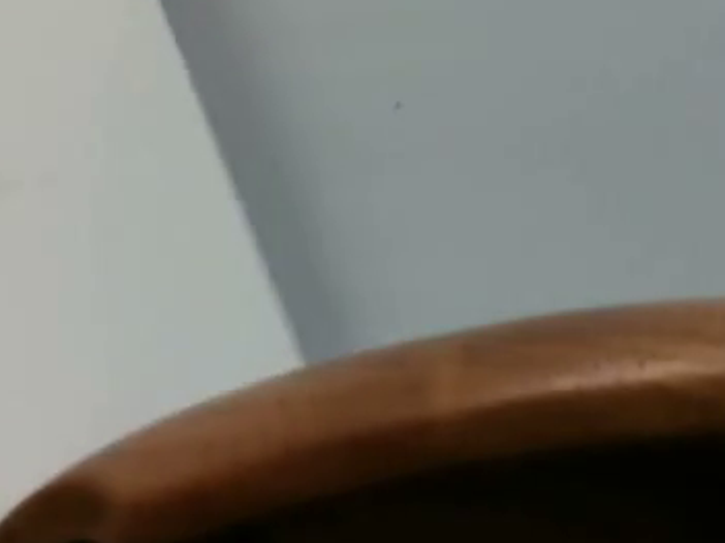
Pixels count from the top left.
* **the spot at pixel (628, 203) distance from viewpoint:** 50.5 centimeters
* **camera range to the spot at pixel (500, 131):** 51.9 centimeters
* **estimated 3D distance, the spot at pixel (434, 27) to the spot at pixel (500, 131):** 5.0 centimeters
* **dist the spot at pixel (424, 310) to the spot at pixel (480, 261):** 4.7 centimeters
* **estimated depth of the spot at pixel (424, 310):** 59.3 centimeters
